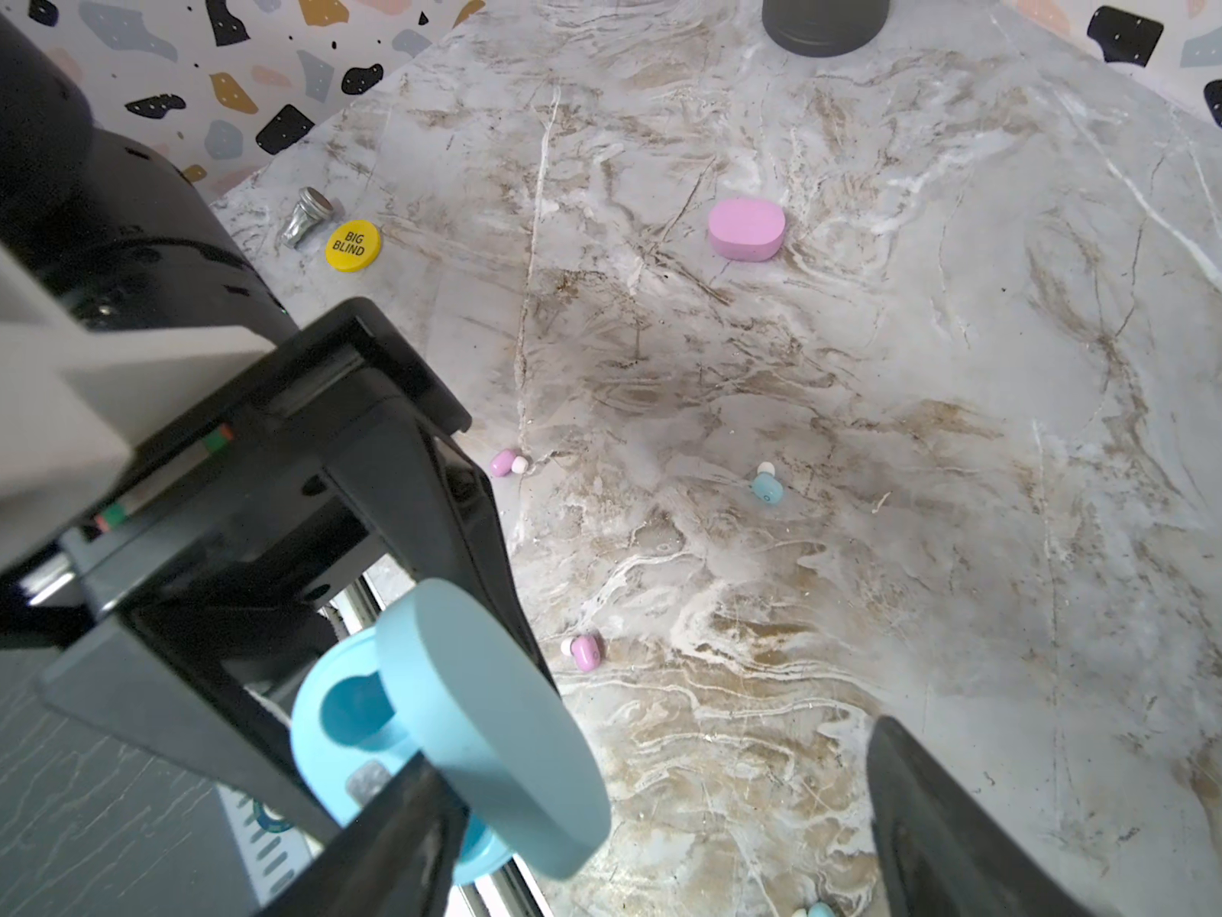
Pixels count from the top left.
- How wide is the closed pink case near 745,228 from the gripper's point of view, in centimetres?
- 5.9 centimetres
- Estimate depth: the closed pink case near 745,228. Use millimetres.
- 395 millimetres
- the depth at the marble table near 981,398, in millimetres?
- 359 millimetres
